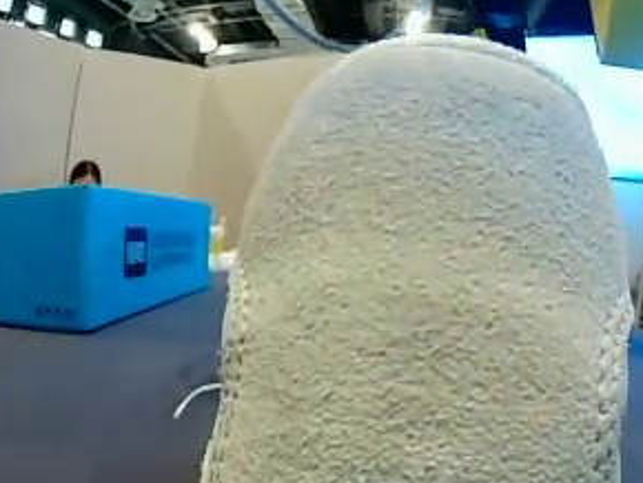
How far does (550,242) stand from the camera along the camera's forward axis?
0.06m

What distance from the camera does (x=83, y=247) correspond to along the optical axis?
1.343 ft

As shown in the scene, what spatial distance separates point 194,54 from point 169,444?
6233 millimetres

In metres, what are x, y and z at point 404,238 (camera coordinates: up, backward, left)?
(0.001, -0.067, -0.012)

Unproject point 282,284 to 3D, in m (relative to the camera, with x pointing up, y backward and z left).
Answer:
(-0.006, -0.071, 0.006)

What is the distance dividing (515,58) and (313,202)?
4.5 cm

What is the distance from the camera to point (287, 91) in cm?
263.9

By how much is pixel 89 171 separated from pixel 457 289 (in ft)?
7.34

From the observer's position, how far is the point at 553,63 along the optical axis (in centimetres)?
175.5

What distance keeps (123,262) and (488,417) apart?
1.602 feet

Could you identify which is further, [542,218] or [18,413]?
[18,413]

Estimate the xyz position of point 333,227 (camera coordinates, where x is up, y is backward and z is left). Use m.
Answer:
(0.002, -0.071, -0.002)

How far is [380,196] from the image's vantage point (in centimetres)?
7.0

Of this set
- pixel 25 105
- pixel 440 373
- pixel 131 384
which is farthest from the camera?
pixel 25 105

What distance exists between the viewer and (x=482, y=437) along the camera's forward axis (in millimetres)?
54

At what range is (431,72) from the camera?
0.247ft

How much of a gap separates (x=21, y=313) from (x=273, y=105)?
7.918 feet

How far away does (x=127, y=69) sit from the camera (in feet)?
8.12

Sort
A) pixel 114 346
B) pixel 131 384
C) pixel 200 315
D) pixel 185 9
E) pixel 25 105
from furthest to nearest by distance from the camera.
1. pixel 185 9
2. pixel 25 105
3. pixel 200 315
4. pixel 114 346
5. pixel 131 384

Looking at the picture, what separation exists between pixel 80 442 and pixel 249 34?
5.96m

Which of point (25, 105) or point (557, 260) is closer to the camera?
point (557, 260)

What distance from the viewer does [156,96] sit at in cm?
262.9

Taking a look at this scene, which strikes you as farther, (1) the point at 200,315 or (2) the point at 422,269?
(1) the point at 200,315
